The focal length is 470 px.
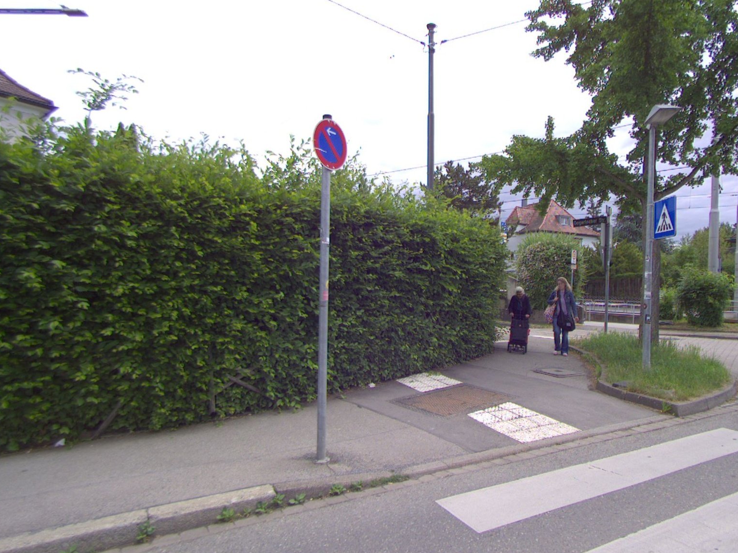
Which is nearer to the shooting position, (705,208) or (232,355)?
(232,355)

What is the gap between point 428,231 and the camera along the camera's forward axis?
7.29 meters

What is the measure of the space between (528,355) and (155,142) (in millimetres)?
7401

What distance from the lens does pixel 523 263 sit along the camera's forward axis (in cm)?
2053

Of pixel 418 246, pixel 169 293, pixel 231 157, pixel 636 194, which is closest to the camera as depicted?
pixel 169 293

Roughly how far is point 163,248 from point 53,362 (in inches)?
52.9

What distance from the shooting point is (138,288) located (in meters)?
4.75

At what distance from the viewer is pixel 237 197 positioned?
5.42 meters

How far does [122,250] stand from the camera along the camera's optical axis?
4.77 metres

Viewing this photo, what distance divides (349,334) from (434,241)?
215 centimetres

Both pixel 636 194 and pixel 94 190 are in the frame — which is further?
pixel 636 194

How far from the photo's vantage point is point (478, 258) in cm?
871

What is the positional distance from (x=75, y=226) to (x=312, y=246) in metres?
2.41

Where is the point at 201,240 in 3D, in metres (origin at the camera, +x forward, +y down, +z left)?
(5.11, -0.36, 1.74)

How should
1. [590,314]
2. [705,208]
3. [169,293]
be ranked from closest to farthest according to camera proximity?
1. [169,293]
2. [705,208]
3. [590,314]

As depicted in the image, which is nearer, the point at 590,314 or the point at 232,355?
the point at 232,355

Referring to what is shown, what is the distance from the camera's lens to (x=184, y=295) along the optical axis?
4952 mm

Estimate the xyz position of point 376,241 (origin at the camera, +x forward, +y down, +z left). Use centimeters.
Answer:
(672, -47, -12)

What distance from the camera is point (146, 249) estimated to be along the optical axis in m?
4.84

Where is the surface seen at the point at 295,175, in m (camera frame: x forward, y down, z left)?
(5.61, -1.13, 0.85)

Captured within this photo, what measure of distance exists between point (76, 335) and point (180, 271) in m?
1.03

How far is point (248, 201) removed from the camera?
5448mm

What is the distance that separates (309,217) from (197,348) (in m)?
1.95
